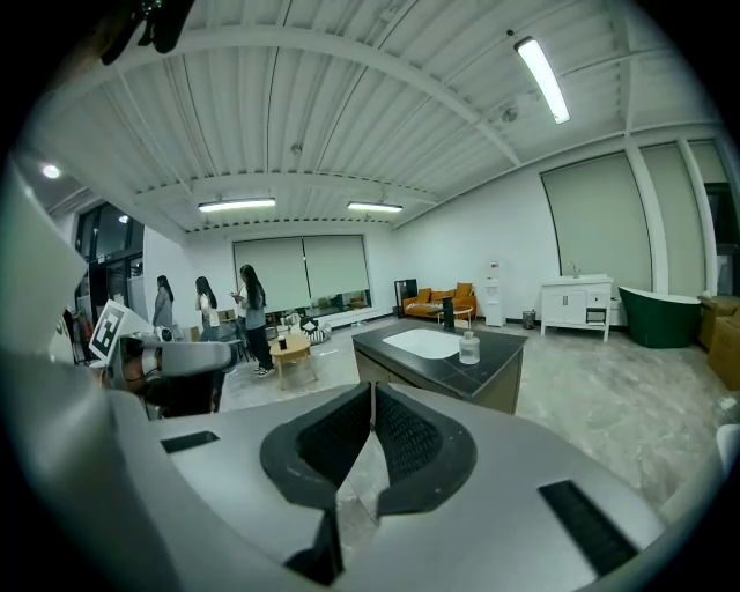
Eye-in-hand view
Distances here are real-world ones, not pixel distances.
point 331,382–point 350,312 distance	3.07 m.
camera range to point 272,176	2.08 m.
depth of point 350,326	4.88 m.
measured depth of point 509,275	2.77 m.
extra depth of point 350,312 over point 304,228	0.79 m.
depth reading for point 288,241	4.17 m.
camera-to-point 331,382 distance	2.01 m.
